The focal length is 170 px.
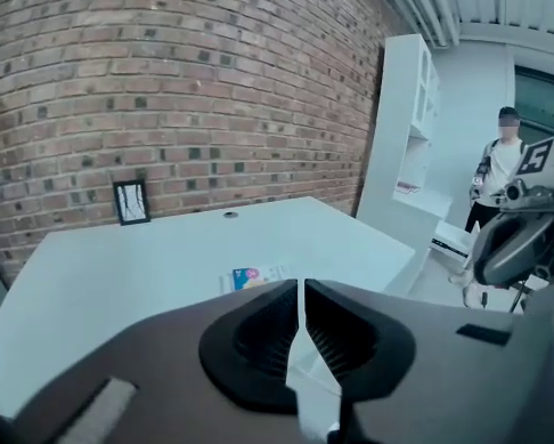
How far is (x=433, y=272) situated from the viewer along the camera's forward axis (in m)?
1.30

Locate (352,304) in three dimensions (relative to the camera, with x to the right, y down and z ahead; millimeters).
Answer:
(34, 39, 72)

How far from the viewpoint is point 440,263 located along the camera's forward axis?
1.40 m

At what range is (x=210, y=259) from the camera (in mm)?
454

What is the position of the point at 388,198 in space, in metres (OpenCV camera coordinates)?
(0.774, -0.151, 1.043)

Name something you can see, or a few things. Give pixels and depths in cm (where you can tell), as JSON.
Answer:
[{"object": "person", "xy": [497, 174]}, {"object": "packet", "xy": [255, 277], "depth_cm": 38.6}]

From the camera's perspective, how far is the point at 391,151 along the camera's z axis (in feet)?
3.06

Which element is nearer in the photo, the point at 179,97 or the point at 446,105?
the point at 179,97

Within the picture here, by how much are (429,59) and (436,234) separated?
4.260 feet

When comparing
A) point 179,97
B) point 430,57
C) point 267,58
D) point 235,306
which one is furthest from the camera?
point 430,57

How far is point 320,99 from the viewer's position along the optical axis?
73.9 centimetres

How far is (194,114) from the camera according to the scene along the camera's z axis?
51.4cm

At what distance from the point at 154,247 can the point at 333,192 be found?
1.02 m

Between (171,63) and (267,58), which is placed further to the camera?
(267,58)

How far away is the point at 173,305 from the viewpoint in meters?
0.32

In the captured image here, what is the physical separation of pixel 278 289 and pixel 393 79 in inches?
55.11

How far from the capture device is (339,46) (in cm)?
61.7

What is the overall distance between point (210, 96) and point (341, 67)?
76.0cm
